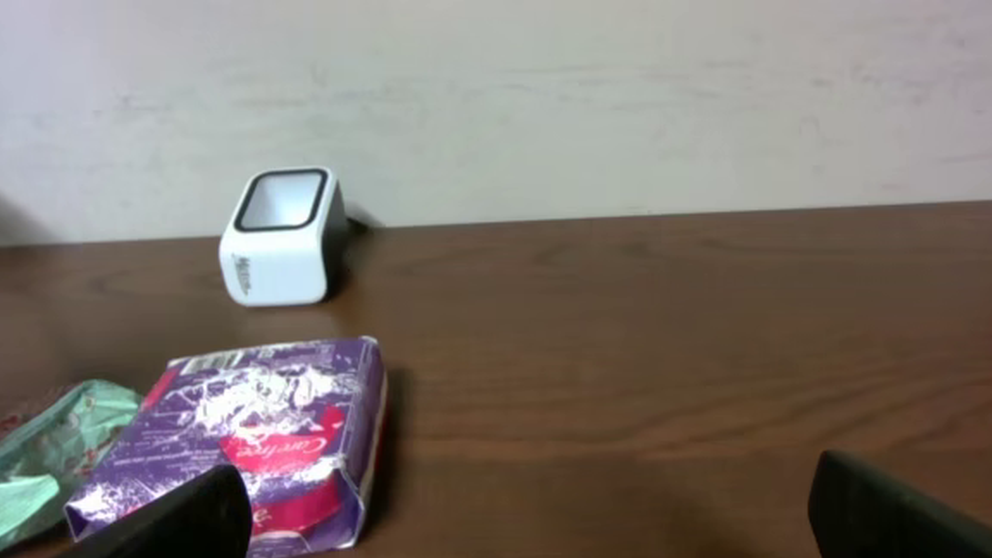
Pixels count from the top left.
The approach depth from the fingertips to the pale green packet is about 5.5 inches.
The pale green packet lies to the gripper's left.
